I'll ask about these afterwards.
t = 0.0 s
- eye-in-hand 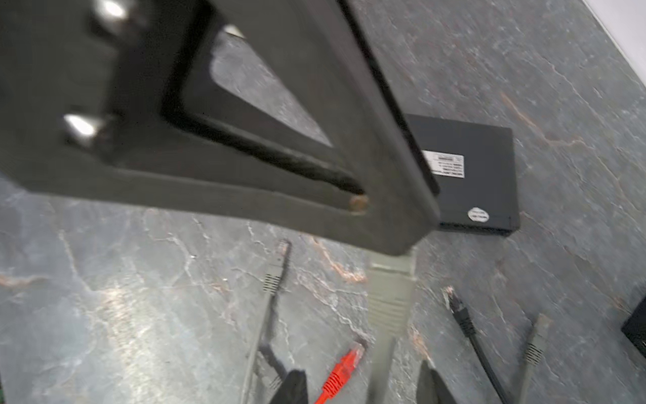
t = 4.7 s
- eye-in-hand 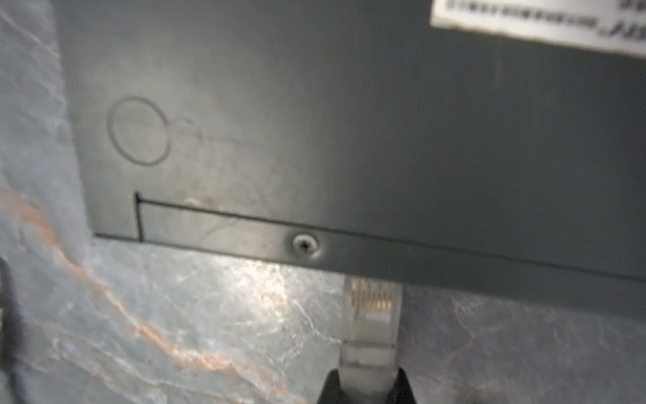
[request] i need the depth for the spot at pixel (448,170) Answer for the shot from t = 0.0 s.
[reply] 31.6 centimetres
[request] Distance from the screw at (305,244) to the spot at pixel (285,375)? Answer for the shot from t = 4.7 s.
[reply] 6.4 centimetres
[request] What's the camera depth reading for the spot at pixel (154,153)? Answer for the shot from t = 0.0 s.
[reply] 7.2 centimetres
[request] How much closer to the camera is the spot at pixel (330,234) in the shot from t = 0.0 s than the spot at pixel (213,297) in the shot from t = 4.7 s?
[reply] 2.9 centimetres
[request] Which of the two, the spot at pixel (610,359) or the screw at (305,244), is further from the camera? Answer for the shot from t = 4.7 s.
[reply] The spot at pixel (610,359)
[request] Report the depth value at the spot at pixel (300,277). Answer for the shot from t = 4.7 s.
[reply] 9.6 centimetres
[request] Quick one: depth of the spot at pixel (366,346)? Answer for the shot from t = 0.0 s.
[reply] 29.5 centimetres
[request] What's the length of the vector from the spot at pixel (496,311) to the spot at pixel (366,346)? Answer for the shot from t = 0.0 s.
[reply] 12.7 centimetres
